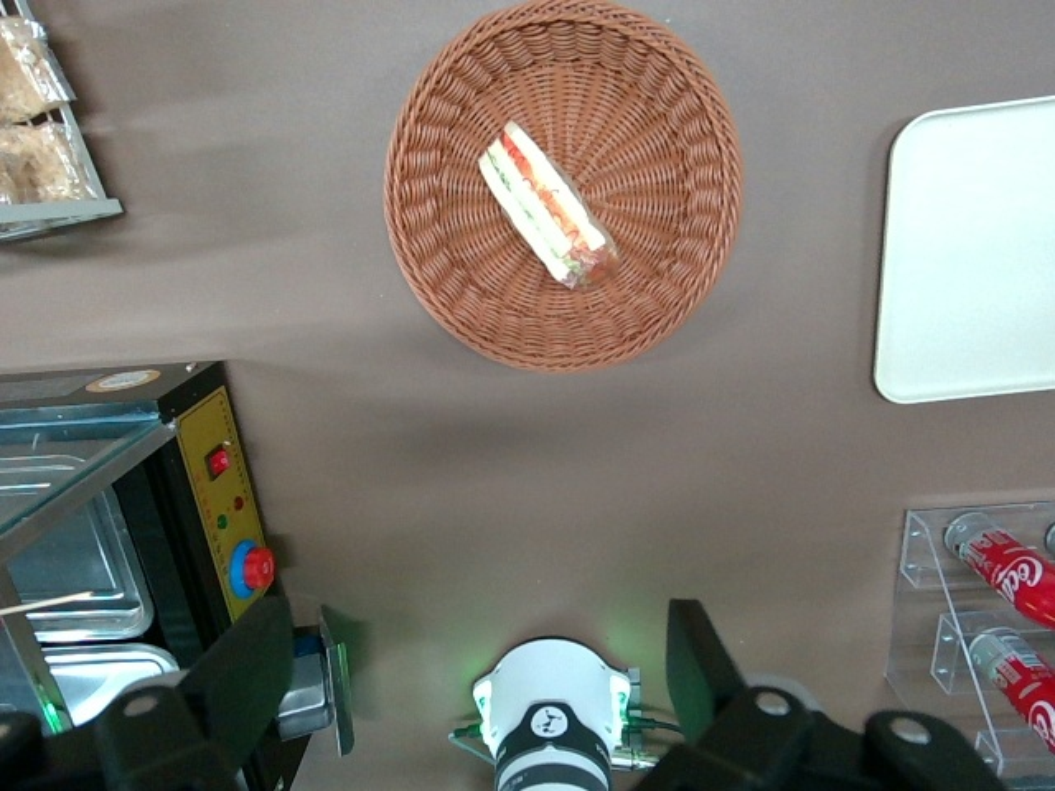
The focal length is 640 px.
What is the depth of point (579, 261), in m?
0.468
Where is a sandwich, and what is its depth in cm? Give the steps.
Position in the image: (544, 206)
Edges: (515, 226), (571, 185)
Span in the image = sqrt((571 - 515)^2 + (226 - 185)^2) = 69 px
Actual span: about 5.2 cm
Depth = focal length * actual span / span in the image = 640 * 5.2 / 69 = 48.2 cm
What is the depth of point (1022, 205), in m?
0.568
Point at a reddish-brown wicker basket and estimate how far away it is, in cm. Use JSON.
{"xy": [462, 280], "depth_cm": 58.7}
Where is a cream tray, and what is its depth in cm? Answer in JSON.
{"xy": [973, 248], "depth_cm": 58.1}
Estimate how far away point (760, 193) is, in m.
0.571
